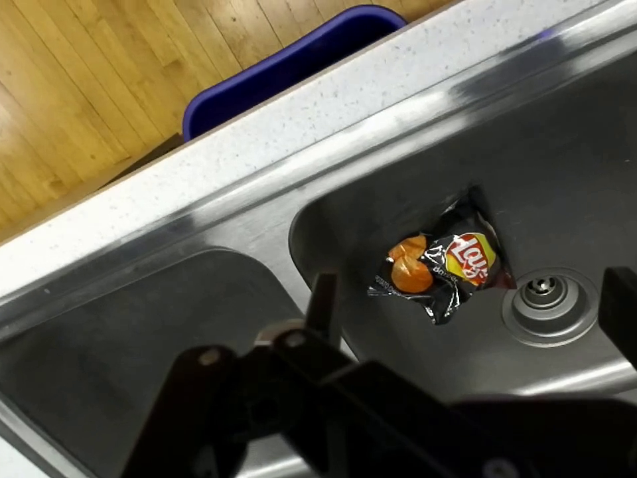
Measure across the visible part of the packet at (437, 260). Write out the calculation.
Physical span: about 9.0 cm
Edge pixels: (417, 233), (467, 299)
Apparent span = sqrt((467 - 417)^2 + (299 - 233)^2) = 83 px
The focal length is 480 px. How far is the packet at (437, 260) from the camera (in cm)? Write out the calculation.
Distance = focal length * physical span / apparent span = 480 * 9.0 / 83 = 52.0 cm
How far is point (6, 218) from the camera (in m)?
1.42
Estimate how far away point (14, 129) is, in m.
1.29
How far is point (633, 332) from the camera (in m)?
0.14
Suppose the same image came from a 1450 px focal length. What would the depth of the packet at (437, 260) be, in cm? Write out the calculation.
Distance = focal length * physical span / apparent span = 1450 * 9.0 / 83 = 157.2 cm
